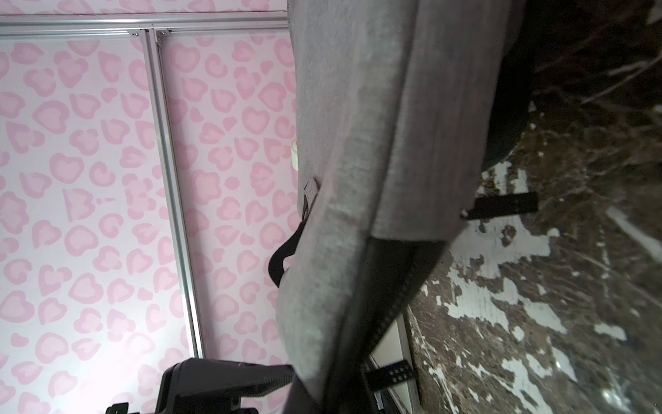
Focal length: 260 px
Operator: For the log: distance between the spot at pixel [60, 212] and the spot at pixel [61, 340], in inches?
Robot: about 11.9 inches
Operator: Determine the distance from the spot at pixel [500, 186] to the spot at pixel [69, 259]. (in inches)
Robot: about 35.4 inches
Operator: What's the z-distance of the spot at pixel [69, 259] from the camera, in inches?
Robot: about 25.1 inches
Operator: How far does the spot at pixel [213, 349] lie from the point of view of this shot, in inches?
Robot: about 28.5 inches
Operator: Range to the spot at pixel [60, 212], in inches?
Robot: about 24.6 inches
